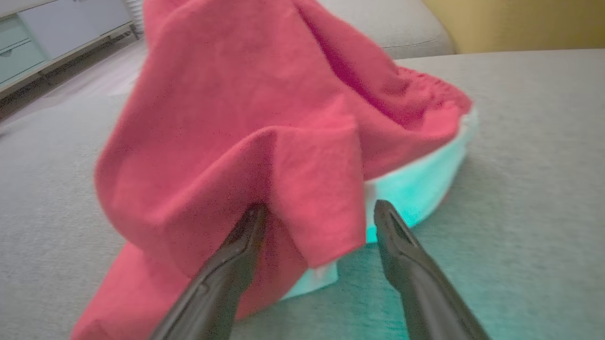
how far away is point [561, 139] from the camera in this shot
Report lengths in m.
0.150 metres
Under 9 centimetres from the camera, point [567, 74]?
no
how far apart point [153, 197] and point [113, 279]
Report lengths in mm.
57 millimetres
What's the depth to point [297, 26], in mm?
106 millimetres
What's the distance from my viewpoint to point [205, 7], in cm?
9.5 centimetres
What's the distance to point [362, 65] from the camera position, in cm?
11.5 centimetres
